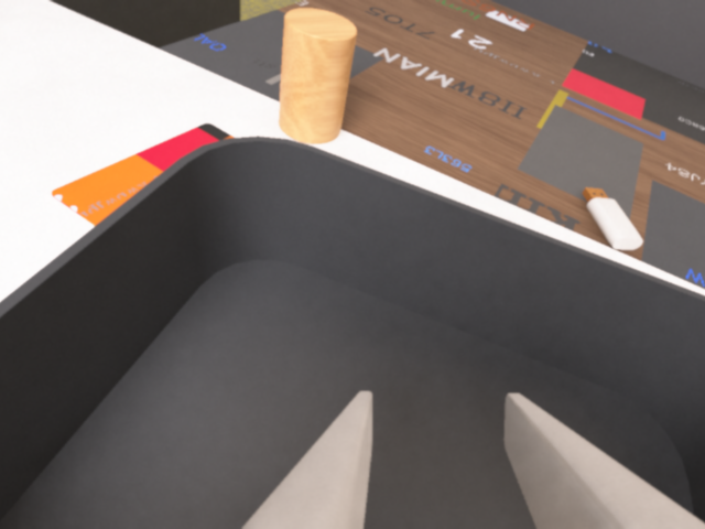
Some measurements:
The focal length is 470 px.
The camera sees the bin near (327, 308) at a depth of 182 millimetres.
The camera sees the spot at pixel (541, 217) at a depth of 255 millimetres.
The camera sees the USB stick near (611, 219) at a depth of 247 millimetres.
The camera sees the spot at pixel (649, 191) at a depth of 296 millimetres.
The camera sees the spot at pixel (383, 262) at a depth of 176 millimetres.
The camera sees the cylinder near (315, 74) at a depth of 232 millimetres.
